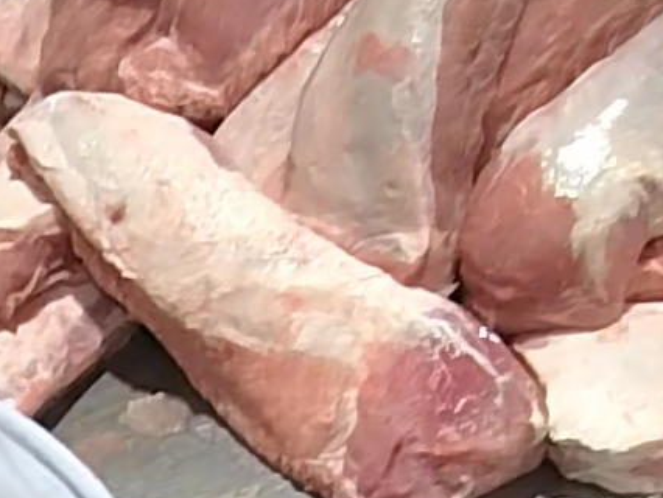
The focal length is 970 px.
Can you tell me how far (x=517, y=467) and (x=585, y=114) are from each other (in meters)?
0.238

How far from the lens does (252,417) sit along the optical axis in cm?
63.9

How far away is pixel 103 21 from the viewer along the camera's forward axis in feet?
2.888

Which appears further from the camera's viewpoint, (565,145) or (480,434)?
(565,145)

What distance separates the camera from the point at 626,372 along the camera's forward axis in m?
0.583

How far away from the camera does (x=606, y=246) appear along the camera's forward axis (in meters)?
0.594

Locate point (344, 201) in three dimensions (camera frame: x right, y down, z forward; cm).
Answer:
(0.9, -3.2, 65.9)

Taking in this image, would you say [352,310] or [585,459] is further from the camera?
[352,310]

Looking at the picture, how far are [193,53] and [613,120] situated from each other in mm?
335

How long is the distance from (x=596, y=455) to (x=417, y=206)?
0.192m

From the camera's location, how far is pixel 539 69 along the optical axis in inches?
26.16

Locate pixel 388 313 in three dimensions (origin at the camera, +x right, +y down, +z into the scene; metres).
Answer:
(0.036, 0.041, 0.616)

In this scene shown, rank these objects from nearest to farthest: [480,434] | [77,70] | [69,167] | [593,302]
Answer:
1. [480,434]
2. [593,302]
3. [69,167]
4. [77,70]

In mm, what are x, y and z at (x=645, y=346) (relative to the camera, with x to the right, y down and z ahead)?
(197, 61, 600)

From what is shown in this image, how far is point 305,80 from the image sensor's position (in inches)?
28.66

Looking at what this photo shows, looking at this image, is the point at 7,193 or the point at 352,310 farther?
the point at 7,193

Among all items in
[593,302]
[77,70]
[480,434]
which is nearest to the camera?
[480,434]

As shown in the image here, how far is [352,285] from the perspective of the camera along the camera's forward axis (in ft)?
2.068

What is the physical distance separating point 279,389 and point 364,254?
0.108m

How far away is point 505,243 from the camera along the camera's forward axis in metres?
0.608

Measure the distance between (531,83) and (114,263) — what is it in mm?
316

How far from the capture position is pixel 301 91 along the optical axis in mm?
719

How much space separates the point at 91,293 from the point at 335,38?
0.874ft
